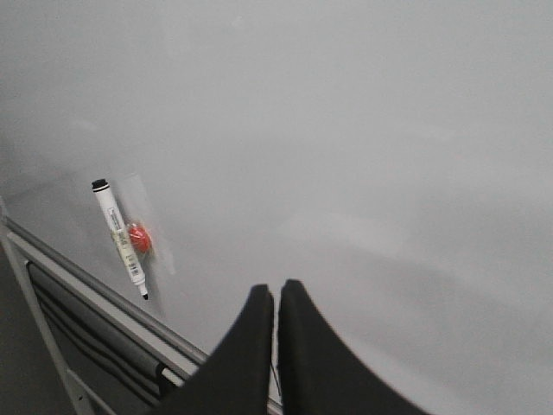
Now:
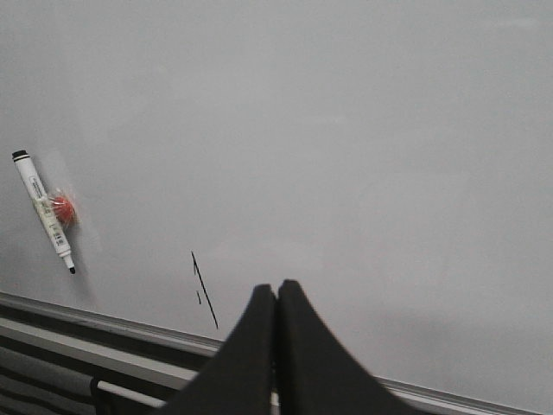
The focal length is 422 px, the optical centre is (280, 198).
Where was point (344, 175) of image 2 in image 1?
[458, 351]
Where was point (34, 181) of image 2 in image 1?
[113, 212]
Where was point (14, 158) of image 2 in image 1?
[94, 189]
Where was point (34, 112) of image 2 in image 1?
[115, 141]
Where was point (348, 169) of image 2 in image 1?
[466, 348]
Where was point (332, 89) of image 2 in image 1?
[469, 267]
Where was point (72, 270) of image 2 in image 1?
[145, 296]
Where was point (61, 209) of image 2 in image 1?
[138, 242]
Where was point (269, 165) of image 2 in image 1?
[366, 299]
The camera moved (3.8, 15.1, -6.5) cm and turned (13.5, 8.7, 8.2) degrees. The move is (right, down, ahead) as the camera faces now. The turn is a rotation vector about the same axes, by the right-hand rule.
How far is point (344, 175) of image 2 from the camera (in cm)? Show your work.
Match in image 1: (458, 351)
Lens distortion: small
Corrected for the turn = (458, 351) rotated by (-13.5, -8.7, -8.2) degrees = (430, 437)
Disparity in y = 437 - 175 = 262 px
Pixels from centre = 437 - 198 = 239 px
Depth = (focal length * move down - pixels from centre * move ahead) / disparity = (422 * 15.1 - 239 * (-6.5)) / 262 = (6372.2 - (-1553.5)) / 262 = 7925.7 / 262 = 30.3 cm
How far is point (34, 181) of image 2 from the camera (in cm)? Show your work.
Match in image 1: (113, 212)
Lens distortion: small
Corrected for the turn = (113, 212) rotated by (-13.5, -8.7, -8.2) degrees = (35, 352)
Disparity in y = 352 - 181 = 171 px
Pixels from centre = 352 - 198 = 154 px
Depth = (focal length * move down - pixels from centre * move ahead) / disparity = (422 * 15.1 - 154 * (-6.5)) / 171 = (6372.2 - (-1001)) / 171 = 7373.2 / 171 = 43.1 cm
